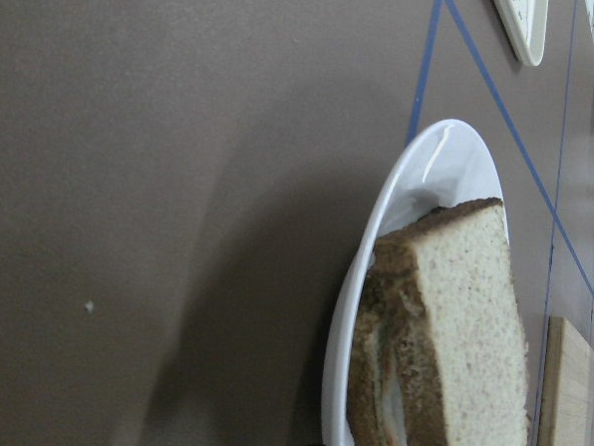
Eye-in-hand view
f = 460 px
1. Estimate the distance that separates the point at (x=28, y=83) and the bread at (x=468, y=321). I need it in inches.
6.7 inches
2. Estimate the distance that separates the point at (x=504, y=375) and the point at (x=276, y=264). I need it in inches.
4.7 inches
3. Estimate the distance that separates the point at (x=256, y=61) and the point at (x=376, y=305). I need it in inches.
3.9 inches
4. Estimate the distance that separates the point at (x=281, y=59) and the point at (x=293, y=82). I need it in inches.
0.4 inches
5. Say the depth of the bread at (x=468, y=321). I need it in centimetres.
18.8 centimetres
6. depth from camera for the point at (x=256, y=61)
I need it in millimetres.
169 millimetres
